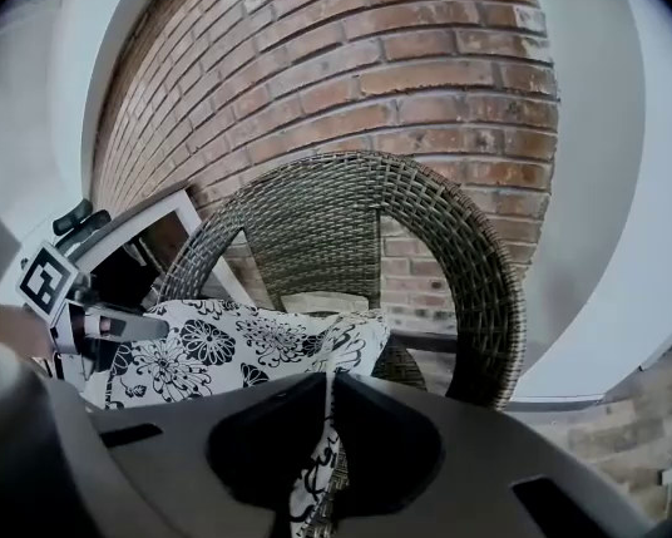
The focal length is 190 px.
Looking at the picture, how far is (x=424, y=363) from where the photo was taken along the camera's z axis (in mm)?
634

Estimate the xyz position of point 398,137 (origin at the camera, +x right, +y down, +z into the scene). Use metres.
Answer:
(0.117, -0.250, 0.313)

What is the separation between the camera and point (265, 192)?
1.152 feet

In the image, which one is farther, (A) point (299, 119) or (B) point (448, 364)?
(B) point (448, 364)

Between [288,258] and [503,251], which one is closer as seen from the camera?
[503,251]

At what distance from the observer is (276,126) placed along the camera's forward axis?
369 millimetres

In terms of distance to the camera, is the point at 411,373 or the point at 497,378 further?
the point at 411,373

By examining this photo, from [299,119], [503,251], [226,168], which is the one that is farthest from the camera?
[226,168]

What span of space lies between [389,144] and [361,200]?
0.150 metres

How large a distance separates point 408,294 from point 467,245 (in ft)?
1.260

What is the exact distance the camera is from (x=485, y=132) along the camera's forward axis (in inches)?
9.66

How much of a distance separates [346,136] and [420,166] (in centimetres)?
20.6

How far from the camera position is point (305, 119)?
1.128 feet

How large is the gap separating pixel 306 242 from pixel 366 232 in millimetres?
122

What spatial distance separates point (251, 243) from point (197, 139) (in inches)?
16.86

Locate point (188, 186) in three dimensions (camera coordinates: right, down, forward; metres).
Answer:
(-0.527, -0.306, 0.555)

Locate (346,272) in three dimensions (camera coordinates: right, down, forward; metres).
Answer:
(0.020, 0.007, 0.360)

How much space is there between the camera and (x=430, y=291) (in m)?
0.499

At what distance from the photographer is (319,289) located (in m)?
0.406

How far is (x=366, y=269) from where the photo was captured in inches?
13.31

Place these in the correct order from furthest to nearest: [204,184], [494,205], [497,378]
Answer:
[204,184], [494,205], [497,378]

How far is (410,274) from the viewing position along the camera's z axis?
490mm

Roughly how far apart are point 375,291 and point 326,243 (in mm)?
129
